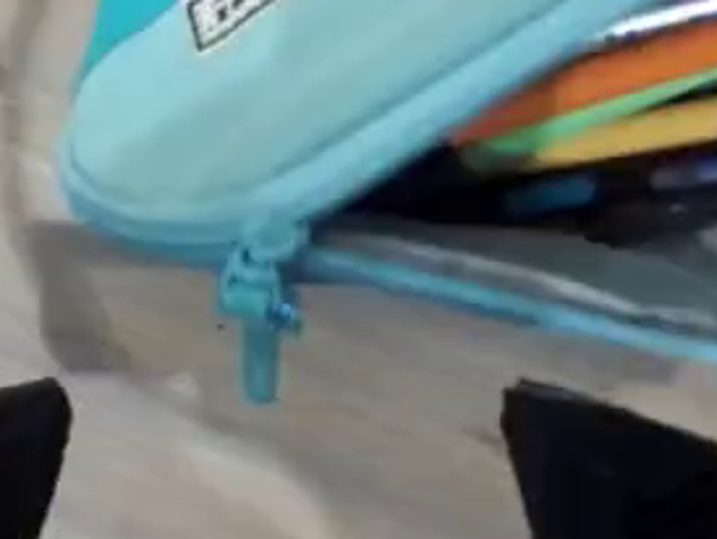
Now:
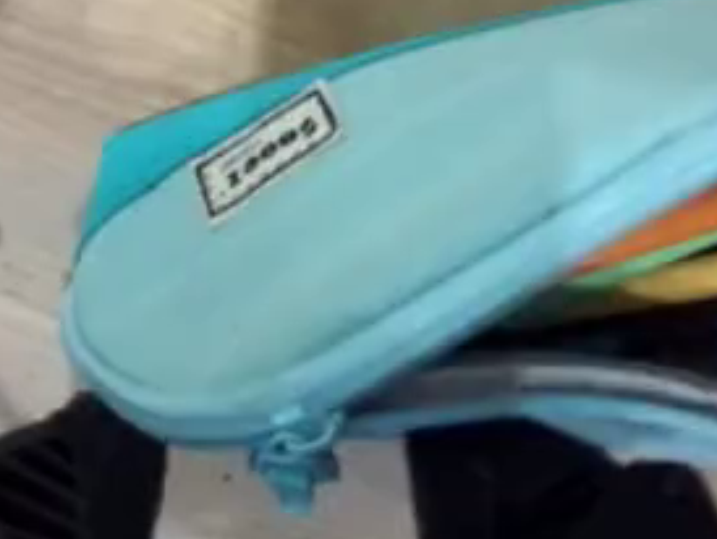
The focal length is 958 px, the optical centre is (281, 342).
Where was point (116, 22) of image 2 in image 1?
out of view
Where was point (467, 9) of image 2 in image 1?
out of view
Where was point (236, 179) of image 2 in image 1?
[225, 14]
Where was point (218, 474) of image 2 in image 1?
[213, 324]
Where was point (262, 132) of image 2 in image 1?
out of view
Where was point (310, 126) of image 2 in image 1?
out of view
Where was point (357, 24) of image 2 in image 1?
out of view
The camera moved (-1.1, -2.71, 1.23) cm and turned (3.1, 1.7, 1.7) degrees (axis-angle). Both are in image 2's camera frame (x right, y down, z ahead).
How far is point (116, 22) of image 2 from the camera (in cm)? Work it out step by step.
Match in image 1: out of view, so can't triangulate
Depth ≈ 23.2 cm
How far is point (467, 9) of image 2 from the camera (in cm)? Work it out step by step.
Match in image 1: out of view, so can't triangulate
Depth ≈ 23.0 cm
